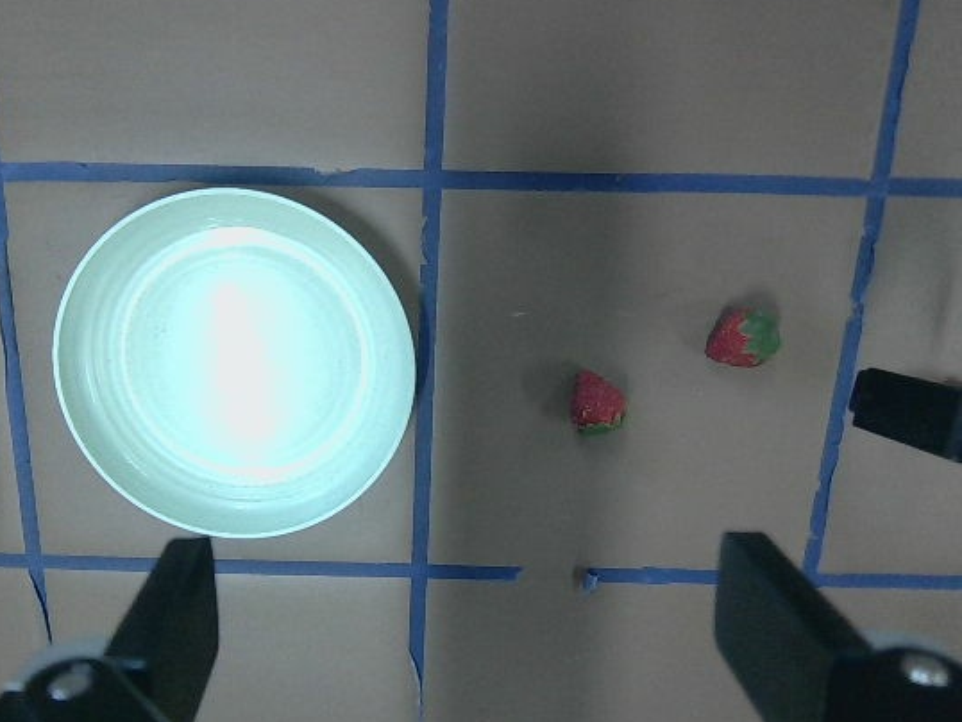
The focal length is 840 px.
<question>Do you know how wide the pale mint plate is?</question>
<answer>19.5 cm</answer>
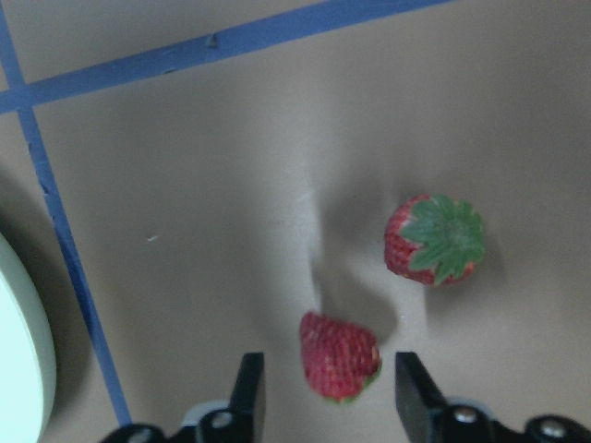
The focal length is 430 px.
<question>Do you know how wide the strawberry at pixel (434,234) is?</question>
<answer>3.0 cm</answer>
